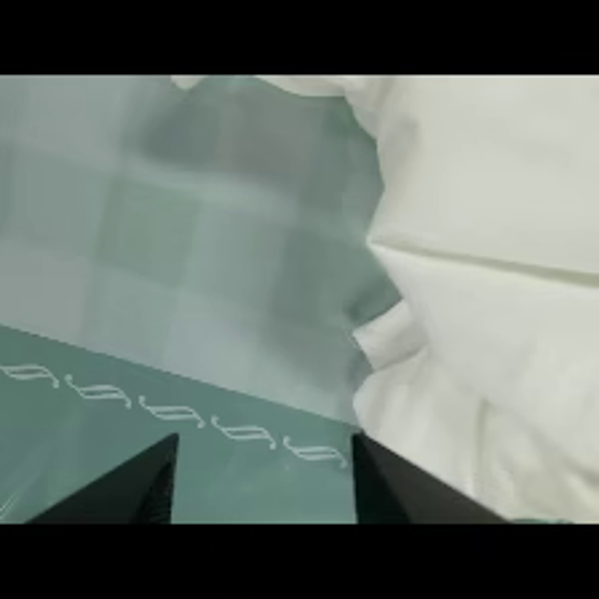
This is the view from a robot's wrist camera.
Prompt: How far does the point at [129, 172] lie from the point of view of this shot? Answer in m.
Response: 0.262 m

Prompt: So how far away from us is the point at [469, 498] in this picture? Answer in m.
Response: 0.146 m

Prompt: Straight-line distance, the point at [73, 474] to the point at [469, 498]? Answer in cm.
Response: 22.0 cm

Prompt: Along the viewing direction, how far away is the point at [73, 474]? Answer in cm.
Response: 31.0 cm

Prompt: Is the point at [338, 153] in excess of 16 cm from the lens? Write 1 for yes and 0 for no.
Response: 1

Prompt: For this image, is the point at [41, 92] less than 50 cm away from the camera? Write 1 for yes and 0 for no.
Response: 1

